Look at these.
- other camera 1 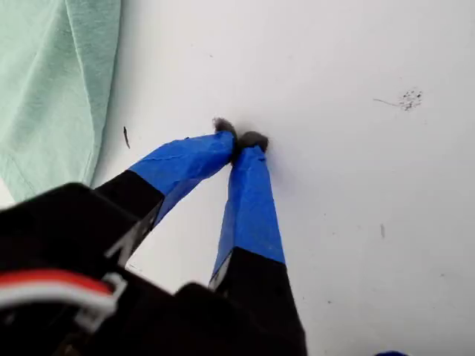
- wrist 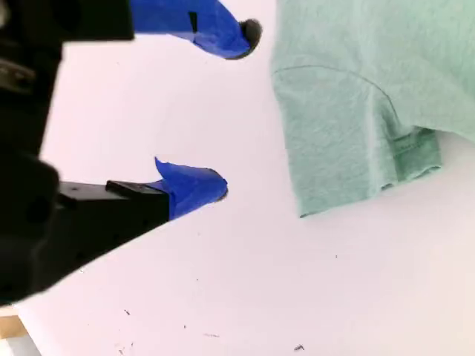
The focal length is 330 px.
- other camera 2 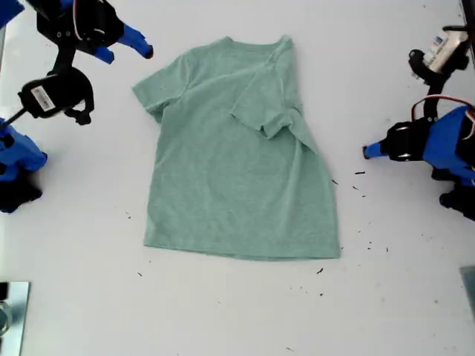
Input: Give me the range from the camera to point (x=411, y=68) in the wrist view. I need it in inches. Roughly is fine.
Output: The depth is 9 inches.
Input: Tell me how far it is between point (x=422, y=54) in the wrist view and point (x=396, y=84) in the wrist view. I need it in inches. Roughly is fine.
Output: Roughly 1 inch.
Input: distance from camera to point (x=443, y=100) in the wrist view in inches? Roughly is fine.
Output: Close to 8 inches.
